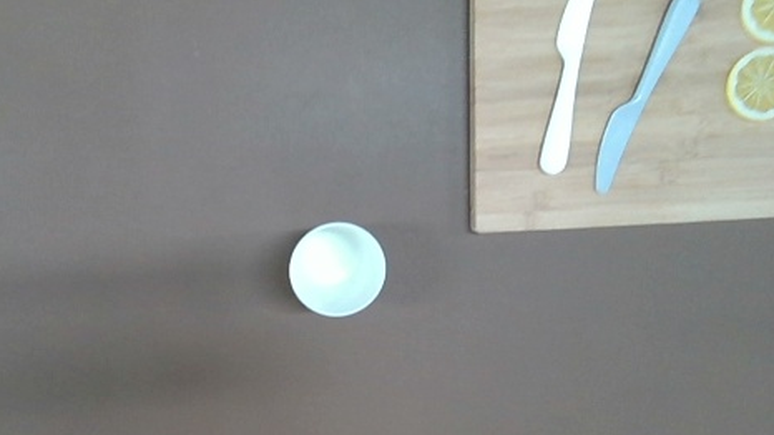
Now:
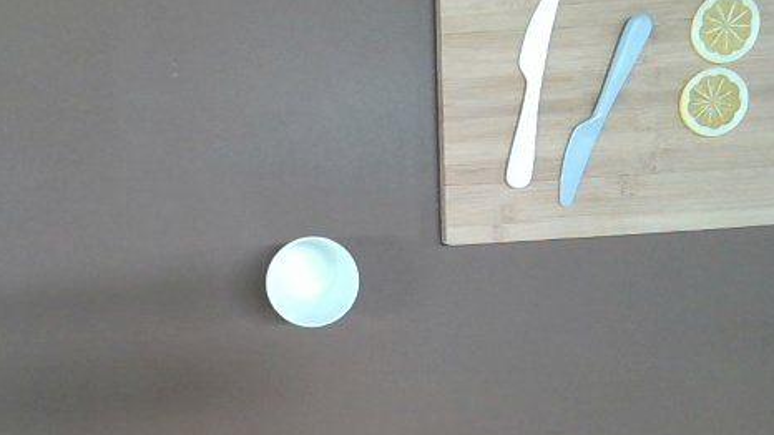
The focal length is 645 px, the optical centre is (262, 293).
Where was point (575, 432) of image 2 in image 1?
[605, 427]
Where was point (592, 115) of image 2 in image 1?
[632, 97]
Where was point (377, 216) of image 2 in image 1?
[404, 202]
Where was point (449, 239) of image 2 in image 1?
[478, 227]
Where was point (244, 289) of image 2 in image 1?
[267, 276]
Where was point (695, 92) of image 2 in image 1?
[743, 73]
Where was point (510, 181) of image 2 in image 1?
[544, 167]
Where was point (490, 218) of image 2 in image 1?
[522, 205]
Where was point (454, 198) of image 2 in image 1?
[485, 184]
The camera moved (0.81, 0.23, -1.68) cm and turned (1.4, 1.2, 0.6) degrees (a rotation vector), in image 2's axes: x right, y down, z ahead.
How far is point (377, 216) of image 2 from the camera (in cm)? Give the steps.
Match in image 1: (404, 202)
Lens distortion: small
Without the rotation = (404, 202) rotated by (-1.4, -1.2, -0.6) degrees = (389, 217)
Shift in x = 389 - 377 = 12 px
Pixels from centre = 389 - 262 = 127 px
Depth = (focal length * move right - pixels from centre * move ahead) / shift = (645 * 0.81 - 127 * (-1.68)) / 12 = (522.45 - (-213.36)) / 12 = 735.81 / 12 = 61.3 cm
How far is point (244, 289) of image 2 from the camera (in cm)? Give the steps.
Match in image 1: (267, 276)
Lens distortion: small
Without the rotation = (267, 276) rotated by (-1.4, -1.2, -0.6) degrees = (253, 292)
Shift in x = 253 - 244 = 9 px, too small to triangulate
Estimated depth ~ 61.8 cm
